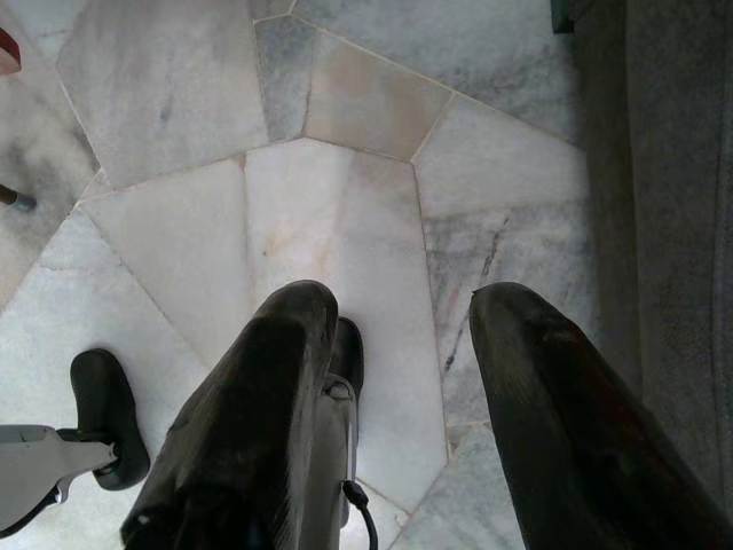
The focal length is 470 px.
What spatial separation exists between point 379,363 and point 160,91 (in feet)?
1.62

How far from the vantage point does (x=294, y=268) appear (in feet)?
2.12

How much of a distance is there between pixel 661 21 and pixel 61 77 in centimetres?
73.0

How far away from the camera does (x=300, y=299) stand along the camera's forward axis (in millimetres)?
83

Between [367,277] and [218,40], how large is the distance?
0.40 meters

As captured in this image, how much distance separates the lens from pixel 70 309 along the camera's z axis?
0.66 metres

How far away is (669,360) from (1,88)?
88.0 centimetres

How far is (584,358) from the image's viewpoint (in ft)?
0.22

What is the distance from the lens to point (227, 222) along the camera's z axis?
0.65 metres

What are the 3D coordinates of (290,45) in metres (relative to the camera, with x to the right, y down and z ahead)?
(-0.107, -0.318, 0.648)

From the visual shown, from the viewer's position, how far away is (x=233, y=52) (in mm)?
649

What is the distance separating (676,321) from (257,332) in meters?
0.39

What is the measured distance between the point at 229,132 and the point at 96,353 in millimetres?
363

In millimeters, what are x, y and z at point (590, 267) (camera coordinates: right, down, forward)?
(310, -5, 638)

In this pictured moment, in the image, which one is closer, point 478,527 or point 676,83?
point 676,83

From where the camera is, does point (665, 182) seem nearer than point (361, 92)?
Yes

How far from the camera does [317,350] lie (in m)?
0.08

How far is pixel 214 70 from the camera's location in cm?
65.0

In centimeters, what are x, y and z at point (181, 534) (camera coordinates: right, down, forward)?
(-2.3, 3.3, 5.8)

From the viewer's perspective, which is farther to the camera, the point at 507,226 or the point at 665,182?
the point at 507,226

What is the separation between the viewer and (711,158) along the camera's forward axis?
11.93 inches
